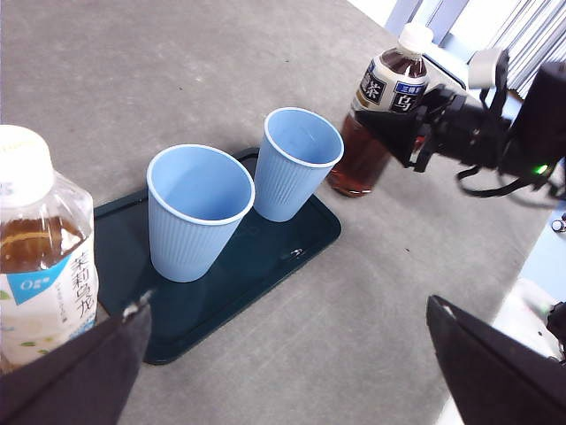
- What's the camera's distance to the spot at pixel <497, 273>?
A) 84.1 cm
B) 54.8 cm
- B) 54.8 cm
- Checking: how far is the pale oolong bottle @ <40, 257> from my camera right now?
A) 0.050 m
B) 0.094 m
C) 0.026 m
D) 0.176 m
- D) 0.176 m
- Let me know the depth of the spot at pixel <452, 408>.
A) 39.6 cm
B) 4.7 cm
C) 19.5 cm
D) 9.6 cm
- A) 39.6 cm
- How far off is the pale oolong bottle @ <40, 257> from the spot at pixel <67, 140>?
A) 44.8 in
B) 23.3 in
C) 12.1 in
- C) 12.1 in
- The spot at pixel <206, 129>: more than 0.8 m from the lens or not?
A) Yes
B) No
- B) No
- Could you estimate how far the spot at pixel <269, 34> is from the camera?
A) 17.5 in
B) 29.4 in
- B) 29.4 in
